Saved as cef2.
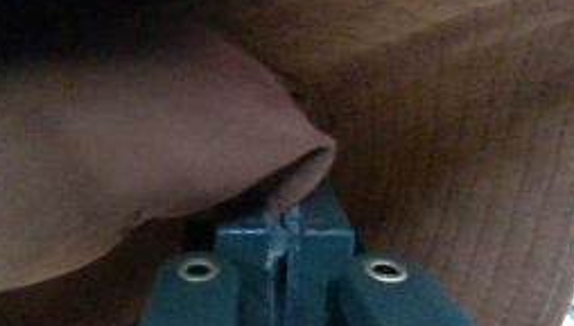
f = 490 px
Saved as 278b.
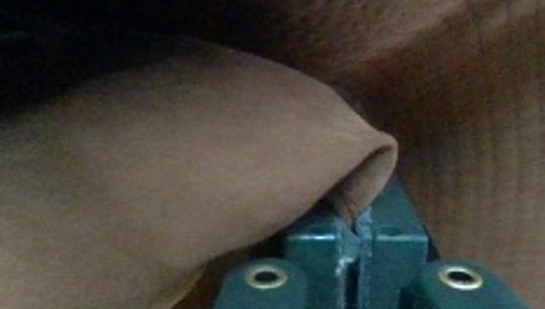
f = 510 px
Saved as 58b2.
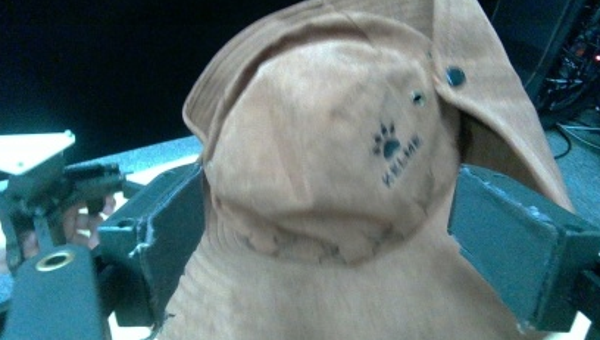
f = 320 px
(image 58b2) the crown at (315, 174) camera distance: 18.7 centimetres
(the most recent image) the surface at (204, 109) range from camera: 31.4 centimetres
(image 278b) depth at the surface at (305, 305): 6.9 centimetres
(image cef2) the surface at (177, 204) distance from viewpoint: 8.7 centimetres
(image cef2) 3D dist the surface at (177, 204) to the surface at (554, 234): 8.9 centimetres
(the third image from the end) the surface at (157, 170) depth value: 8.9 centimetres
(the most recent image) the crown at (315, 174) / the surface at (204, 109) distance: 17.5 centimetres
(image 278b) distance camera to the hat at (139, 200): 8.6 centimetres
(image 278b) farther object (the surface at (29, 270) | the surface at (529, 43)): The surface at (529, 43)
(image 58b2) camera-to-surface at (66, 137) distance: 31.8 centimetres
